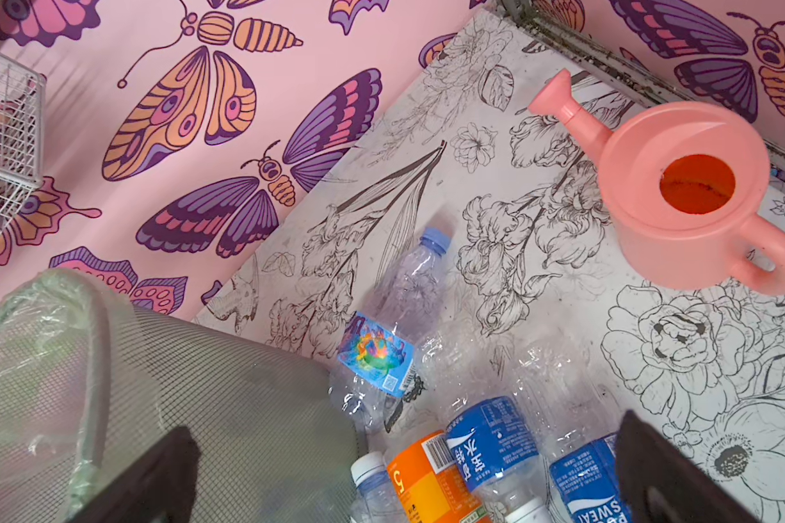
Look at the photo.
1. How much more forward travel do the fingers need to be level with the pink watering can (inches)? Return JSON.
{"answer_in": 8.1}
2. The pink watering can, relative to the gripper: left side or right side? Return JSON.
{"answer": "right"}
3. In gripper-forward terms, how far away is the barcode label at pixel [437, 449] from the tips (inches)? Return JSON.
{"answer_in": 7.0}
